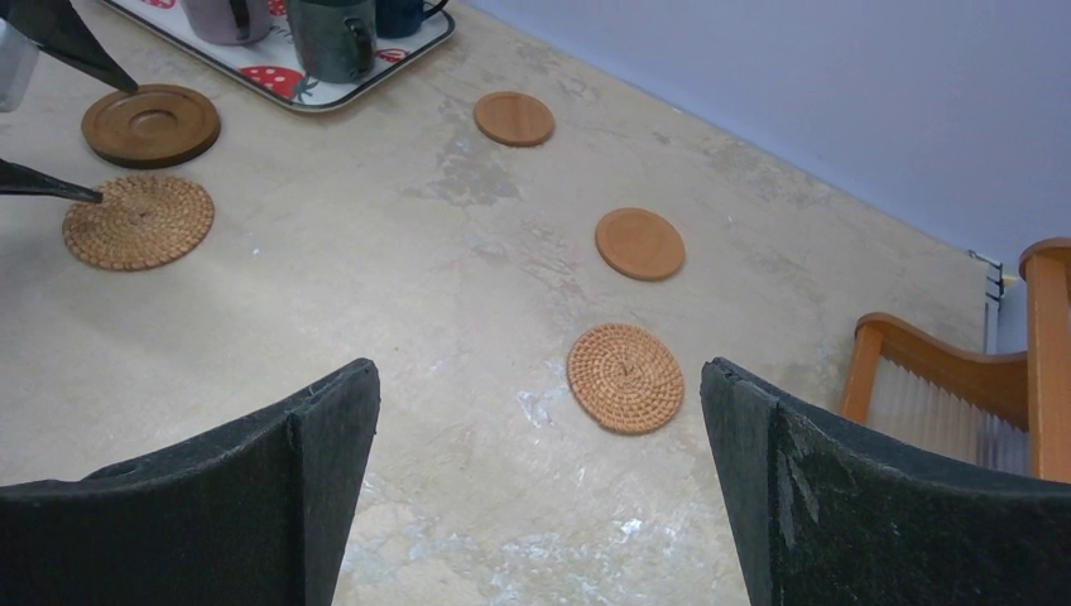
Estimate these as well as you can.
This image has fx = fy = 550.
Planning a pinch grasp on the plain tan coaster at pixel x=637, y=239: how wide is it? (Unit: centimeters)
Answer:
approximately 9.0 cm
How far does the plain tan coaster at pixel x=637, y=239 lie from the point of view of this shot? (Unit: centimeters)
Answer:
approximately 54.5 cm
Tell me the distance between the camera and the wooden coaster at pixel x=150, y=129. (Unit: centimeters)
Answer:
approximately 50.9 cm
